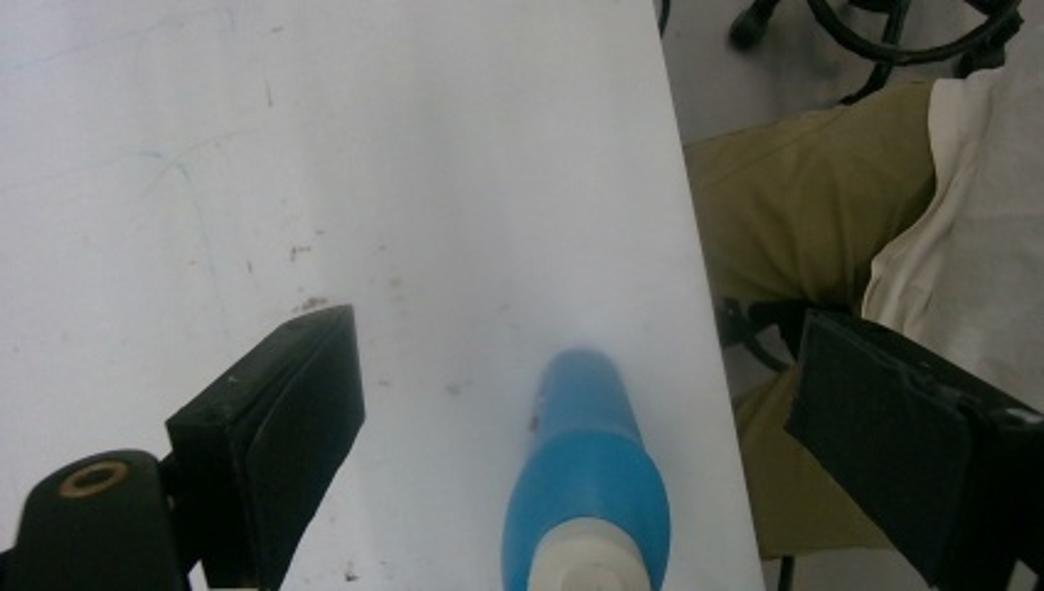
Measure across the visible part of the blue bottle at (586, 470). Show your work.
Real size ≈ 4.2 cm
Opposite edges: (523, 470), (656, 470)
Size in the image = 656 − 523 = 133 px
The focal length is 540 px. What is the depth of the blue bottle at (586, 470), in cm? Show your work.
Distance = focal length × real size ÷ size in the image = 540 × 4.2 ÷ 133 = 17.1 cm
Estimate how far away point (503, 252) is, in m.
0.326
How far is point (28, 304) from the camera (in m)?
0.355
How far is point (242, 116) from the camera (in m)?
0.333
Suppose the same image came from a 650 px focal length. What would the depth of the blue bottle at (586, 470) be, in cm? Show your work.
Distance = focal length × real size ÷ size in the image = 650 × 4.2 ÷ 133 = 20.5 cm
